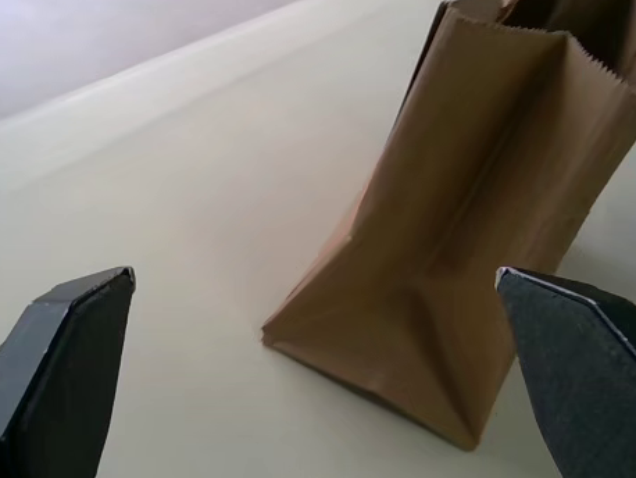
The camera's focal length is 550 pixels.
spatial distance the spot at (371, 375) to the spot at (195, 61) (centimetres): 25.2
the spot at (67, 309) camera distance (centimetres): 7.3
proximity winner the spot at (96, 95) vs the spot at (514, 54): spot at (514, 54)
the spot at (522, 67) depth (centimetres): 18.1
